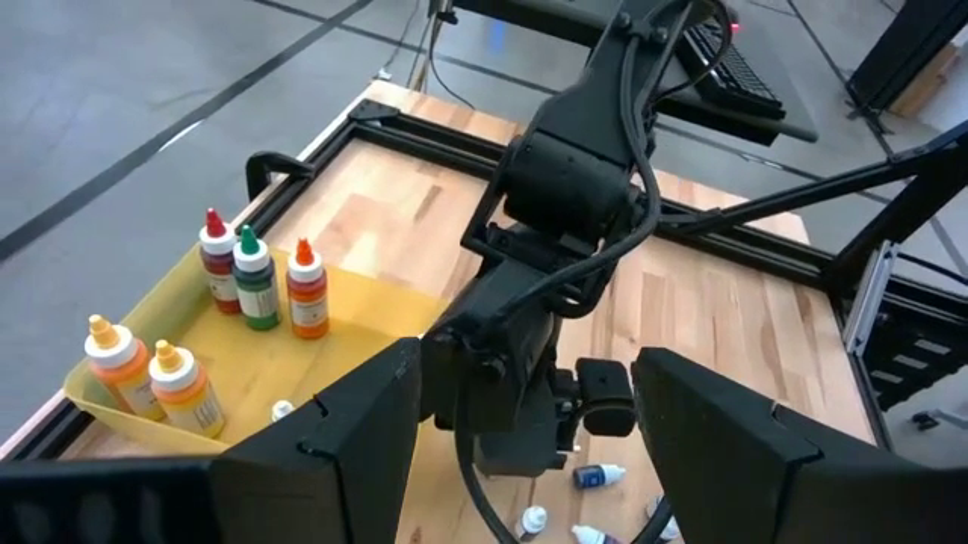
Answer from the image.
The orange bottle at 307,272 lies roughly 13.8 in from the fingertips.
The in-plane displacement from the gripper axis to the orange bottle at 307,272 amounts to 6.5 in to the left and 3.3 in down.
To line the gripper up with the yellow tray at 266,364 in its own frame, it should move 8.5 in to the left and 7.0 in down.
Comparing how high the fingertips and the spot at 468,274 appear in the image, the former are lower.
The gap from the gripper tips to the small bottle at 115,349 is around 13.4 in.
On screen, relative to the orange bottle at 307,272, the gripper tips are lower.
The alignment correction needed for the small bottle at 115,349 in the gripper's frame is 10.3 in to the left and 4.0 in down.
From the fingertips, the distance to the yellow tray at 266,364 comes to 16.2 in.
